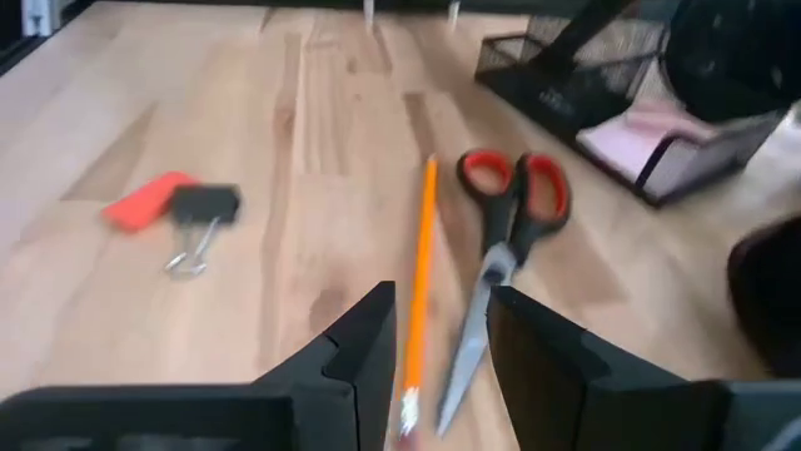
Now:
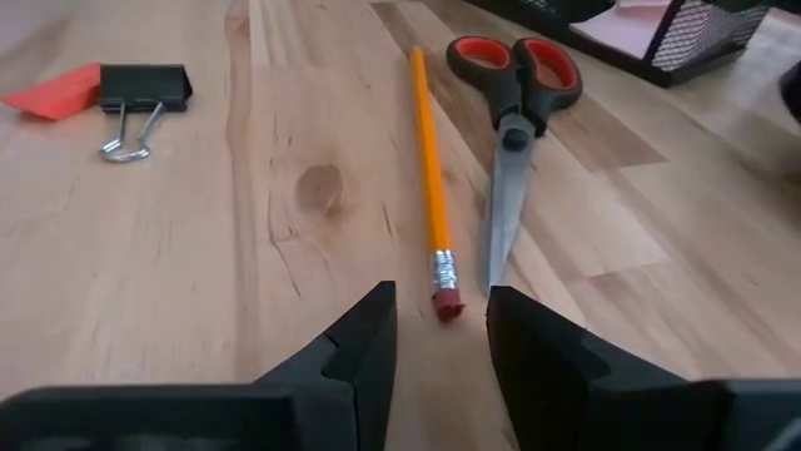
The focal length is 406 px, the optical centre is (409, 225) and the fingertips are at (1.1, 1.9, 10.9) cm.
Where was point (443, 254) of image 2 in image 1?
[411, 392]
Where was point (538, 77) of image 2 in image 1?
[531, 202]
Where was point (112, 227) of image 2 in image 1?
[172, 342]
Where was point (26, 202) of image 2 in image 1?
[115, 311]
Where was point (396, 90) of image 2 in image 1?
[406, 205]
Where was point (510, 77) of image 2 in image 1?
[506, 199]
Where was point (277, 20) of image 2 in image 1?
[317, 116]
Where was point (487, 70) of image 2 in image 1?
[486, 193]
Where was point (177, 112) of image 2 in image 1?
[228, 222]
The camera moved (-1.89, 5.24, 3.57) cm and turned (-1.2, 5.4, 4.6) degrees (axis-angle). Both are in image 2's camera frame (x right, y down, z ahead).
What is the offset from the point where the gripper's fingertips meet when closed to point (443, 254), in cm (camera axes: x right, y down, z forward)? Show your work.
Match in image 1: (411, 392)
Lens distortion: small
Corrected for the turn = (411, 392) rotated by (1.2, -5.4, -4.6) degrees = (386, 383)
Disparity in y = 383 - 254 = 129 px
Pixels from centre = 383 - 225 = 158 px
Depth = (focal length · move down - pixels from centre · move ahead) / disparity = (406 · 5.24 - 158 · 3.57) / 129 = (2127.44 - 564.06) / 129 = 1563.38 / 129 = 12.1 cm
Right of the camera = (x - centre x) · depth / focal length = (443 - 409) · 12.1 / 406 = 1.0 cm
Down from the camera = (y - centre y) · depth / focal length = (254 - 225) · 12.1 / 406 = 0.9 cm
From the fingertips = (right, down, depth) - fingertips = (1.0, 0.9, 12.1) - (1.1, 1.9, 10.9) = (-0.1, -1.0, 1.2) cm
Between the fingers? no
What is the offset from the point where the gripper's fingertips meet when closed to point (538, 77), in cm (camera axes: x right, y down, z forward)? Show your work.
Match in image 1: (531, 202)
Lens distortion: small
Corrected for the turn = (531, 202) rotated by (1.2, -5.4, -4.6) degrees = (488, 186)
Disparity in y = 186 - 77 = 109 px
Pixels from centre = 186 - 225 = -39 px
Depth = (focal length · move down - pixels from centre · move ahead) / disparity = (406 · 5.24 - (-39) · 3.57) / 109 = (2127.44 - (-139.23)) / 109 = 2266.67 / 109 = 20.8 cm
Right of the camera = (x - centre x) · depth / focal length = (538 - 409) · 20.8 / 406 = 6.6 cm
Down from the camera = (y - centre y) · depth / focal length = (77 - 225) · 20.8 / 406 = -7.6 cm
From the fingertips = (right, down, depth) - fingertips = (6.6, -7.6, 20.8) - (1.1, 1.9, 10.9) = (5.5, -9.5, 9.9) cm
Between the fingers? no
